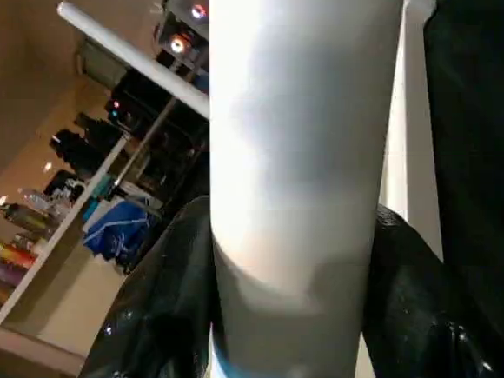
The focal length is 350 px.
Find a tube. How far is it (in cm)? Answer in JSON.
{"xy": [304, 43], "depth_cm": 5.8}
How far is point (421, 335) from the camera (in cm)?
6.4
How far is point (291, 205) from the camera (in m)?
0.068
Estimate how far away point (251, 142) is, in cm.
6.6
